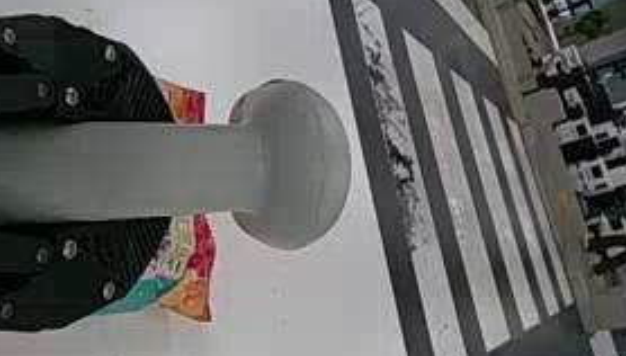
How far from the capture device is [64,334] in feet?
0.93

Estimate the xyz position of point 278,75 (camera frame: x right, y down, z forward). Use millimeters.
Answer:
(-39, -116, 552)

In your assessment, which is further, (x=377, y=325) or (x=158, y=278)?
(x=377, y=325)

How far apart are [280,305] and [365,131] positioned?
2.11 metres

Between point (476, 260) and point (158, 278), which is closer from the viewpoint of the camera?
point (158, 278)

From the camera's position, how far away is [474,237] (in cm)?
335.4

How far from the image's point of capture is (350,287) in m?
0.54

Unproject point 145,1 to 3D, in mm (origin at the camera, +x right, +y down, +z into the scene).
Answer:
(-145, -153, 422)

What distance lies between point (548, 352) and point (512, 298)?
78.3 centimetres

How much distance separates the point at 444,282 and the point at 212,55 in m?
2.50

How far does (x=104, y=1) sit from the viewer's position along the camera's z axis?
385mm

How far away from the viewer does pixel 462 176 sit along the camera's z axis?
11.783ft

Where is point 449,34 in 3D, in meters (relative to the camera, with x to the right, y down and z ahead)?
(1.308, -1.376, 4.642)

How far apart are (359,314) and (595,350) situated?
21.093 ft

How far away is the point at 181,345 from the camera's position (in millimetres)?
343

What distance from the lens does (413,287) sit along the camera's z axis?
7.809 feet

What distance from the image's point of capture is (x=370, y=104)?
2.64m

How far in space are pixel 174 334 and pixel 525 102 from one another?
669.8cm

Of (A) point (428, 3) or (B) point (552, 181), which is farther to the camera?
(B) point (552, 181)

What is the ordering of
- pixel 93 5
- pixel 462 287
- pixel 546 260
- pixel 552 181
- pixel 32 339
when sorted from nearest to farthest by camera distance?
1. pixel 32 339
2. pixel 93 5
3. pixel 462 287
4. pixel 546 260
5. pixel 552 181

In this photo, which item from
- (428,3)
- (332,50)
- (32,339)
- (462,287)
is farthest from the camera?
(428,3)

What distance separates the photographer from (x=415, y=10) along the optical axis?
13.002 feet

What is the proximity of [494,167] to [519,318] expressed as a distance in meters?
1.40
